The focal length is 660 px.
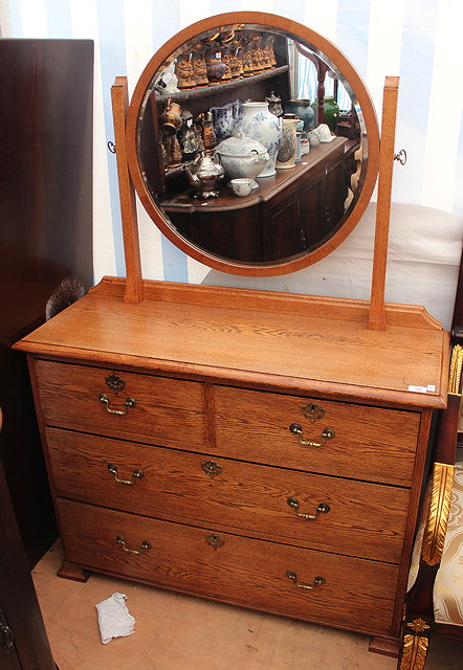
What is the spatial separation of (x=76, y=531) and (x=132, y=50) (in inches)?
57.1

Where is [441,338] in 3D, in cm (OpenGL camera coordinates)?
(56, -1, -174)

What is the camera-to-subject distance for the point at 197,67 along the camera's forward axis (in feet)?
5.60

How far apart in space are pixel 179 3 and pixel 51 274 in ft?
2.82

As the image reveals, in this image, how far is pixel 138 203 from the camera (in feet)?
6.61

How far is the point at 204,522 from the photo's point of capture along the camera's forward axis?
1.87 m

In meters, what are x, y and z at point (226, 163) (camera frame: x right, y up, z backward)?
(-0.01, 0.47, -1.78)

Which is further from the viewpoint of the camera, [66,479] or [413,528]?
[66,479]

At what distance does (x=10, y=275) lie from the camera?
1869 millimetres

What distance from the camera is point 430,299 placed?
1.88m

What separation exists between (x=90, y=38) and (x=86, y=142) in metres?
0.29

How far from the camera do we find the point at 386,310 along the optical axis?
1.82 meters

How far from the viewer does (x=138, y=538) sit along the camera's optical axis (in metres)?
1.98

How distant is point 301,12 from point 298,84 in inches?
8.4

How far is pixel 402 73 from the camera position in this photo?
5.47 feet

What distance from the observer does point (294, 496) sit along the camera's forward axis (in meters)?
1.73

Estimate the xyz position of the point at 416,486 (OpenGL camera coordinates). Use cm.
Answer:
(45, -37, -160)

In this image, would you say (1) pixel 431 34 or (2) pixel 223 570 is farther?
(2) pixel 223 570

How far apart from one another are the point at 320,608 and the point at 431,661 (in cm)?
34

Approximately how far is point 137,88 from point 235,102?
0.90 ft
